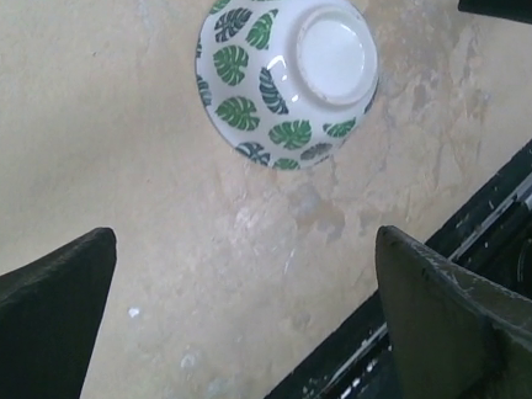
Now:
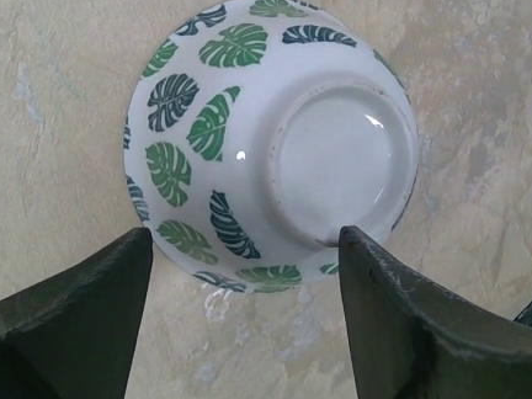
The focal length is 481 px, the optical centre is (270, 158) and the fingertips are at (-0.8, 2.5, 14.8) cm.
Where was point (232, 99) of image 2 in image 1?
[273, 15]
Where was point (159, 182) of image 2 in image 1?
[223, 73]
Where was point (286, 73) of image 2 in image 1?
[304, 3]
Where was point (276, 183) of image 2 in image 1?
[301, 59]
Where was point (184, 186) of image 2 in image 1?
[242, 68]
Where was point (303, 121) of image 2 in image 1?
[315, 29]
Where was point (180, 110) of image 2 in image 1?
[240, 25]
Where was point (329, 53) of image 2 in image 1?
out of view
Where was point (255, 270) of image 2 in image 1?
[283, 125]
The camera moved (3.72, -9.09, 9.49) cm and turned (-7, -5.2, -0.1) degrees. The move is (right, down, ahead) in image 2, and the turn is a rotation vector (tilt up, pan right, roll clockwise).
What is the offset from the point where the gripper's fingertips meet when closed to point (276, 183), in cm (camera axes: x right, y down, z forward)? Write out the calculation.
Match in image 1: (301, 59)
Lens distortion: small
Without the rotation = (301, 59) rotated by (7, 5.2, 0.1) degrees = (347, -5)
Parallax in y = -5 − 183 = -188 px
Pixels from centre = -5 − 158 = -163 px
Depth = (focal length × move down − pixels from centre × move ahead) / parallax = (481 × (-9.09) − (-163) × 9.49) / (-188) = (-4372.29 − (-1546.87)) / (-188) = -2825.42 / (-188) = 15.0 cm
Right of the camera = (x − centre x) × depth / focal length = (276 − 270) × 15.0 / 481 = 0.2 cm
Down from the camera = (y − centre y) × depth / focal length = (183 − 158) × 15.0 / 481 = 0.8 cm
Offset = (right, down, depth) − fingertips = (0.2, 0.8, 15.0) − (-0.8, 2.5, 14.8) = (1.0, -1.7, 0.2) cm
Between the fingers? maybe
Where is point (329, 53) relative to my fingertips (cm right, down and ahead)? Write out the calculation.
Match in image 1: out of view, so can't triangulate
Depth by eye ≈ 15.0 cm
Right of the camera = (x − centre x) × depth / focal length = (329 − 270) × 15.0 / 481 = 1.8 cm
Down from the camera = (y − centre y) × depth / focal length = (53 − 158) × 15.0 / 481 = -3.3 cm
Offset = (right, down, depth) − fingertips = (1.8, -3.3, 15.0) − (-0.8, 2.5, 14.8) = (2.6, -5.8, 0.2) cm
Between the fingers? no
